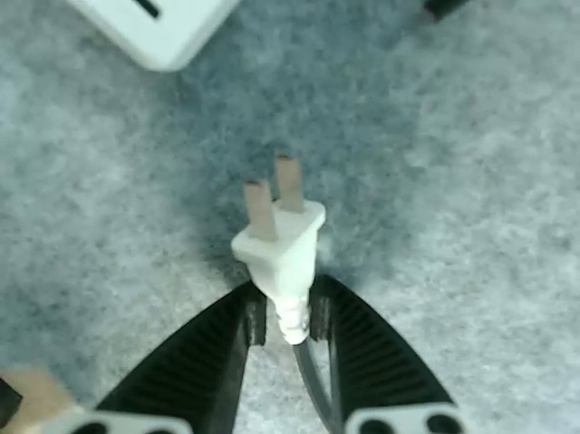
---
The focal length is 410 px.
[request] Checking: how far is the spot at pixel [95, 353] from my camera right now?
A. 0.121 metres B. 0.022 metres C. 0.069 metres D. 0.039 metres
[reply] A
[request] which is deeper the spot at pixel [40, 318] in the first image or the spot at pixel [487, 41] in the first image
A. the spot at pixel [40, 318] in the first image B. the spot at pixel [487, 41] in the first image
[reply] A
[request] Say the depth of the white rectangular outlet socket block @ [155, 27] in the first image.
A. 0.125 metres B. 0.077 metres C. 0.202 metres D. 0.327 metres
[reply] B
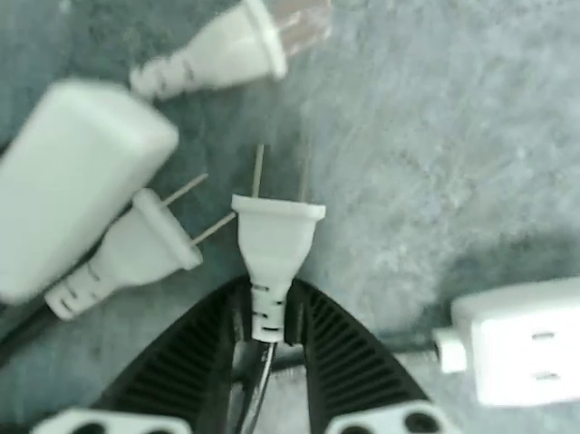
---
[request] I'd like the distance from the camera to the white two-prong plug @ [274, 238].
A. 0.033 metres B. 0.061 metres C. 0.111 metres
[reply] C
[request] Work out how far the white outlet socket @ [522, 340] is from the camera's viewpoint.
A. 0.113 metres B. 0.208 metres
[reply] A
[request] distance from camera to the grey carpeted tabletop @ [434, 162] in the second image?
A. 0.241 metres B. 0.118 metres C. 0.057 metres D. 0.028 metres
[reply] B
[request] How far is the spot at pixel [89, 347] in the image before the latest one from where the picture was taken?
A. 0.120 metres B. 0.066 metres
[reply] A
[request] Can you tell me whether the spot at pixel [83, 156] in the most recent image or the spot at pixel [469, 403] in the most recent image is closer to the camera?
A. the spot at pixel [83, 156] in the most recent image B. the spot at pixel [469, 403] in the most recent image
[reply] A
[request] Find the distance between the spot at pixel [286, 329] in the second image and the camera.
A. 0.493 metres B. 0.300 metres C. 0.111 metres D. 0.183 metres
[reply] C
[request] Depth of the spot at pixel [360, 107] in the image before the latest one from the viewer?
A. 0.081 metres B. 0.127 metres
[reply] A
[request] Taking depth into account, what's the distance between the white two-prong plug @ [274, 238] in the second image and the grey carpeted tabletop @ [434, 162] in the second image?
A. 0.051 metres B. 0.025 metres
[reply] A
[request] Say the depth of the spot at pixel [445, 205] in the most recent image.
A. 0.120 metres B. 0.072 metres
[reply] A
